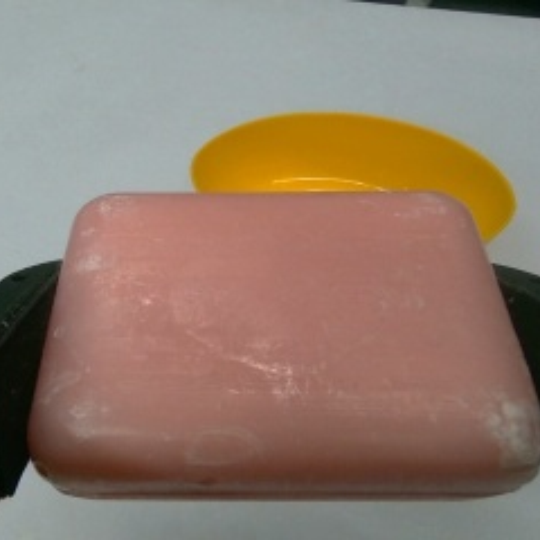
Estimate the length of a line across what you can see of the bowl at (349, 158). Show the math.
True size ≈ 12.5 cm
Edge pixels: (211, 139), (514, 194)
Size in the image = √((514 − 211)² + (194 − 139)²) = 308 px
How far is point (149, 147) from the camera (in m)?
0.31
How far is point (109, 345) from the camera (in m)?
0.07
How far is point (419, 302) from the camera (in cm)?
7.5
